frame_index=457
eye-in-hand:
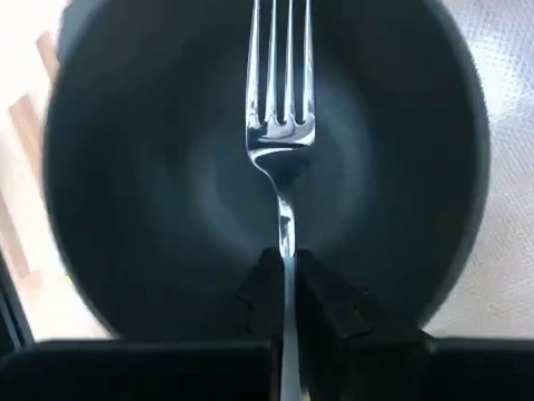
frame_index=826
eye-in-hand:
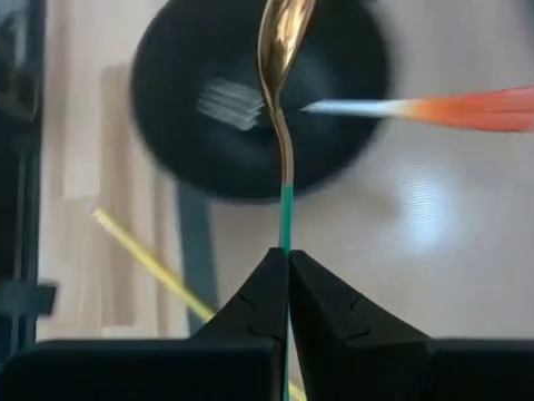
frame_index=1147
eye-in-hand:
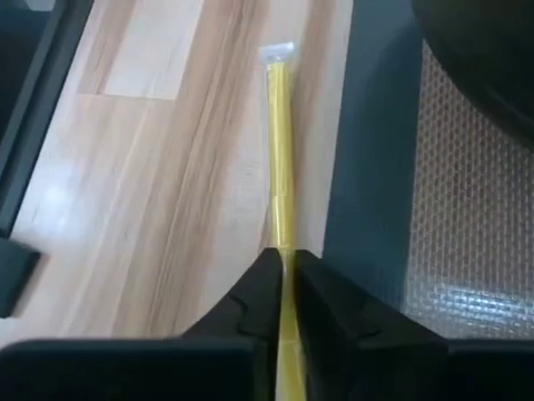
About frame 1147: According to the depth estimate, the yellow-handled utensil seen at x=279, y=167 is 11 cm from the camera.
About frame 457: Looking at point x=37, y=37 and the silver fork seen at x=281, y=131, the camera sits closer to the silver fork seen at x=281, y=131.
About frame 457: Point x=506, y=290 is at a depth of 16 cm.
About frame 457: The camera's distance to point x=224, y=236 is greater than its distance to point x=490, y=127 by 3 cm.
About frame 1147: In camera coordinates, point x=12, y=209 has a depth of 12 cm.
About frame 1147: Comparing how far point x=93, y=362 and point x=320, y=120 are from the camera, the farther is point x=320, y=120.
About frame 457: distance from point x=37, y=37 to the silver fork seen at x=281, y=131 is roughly 20 cm
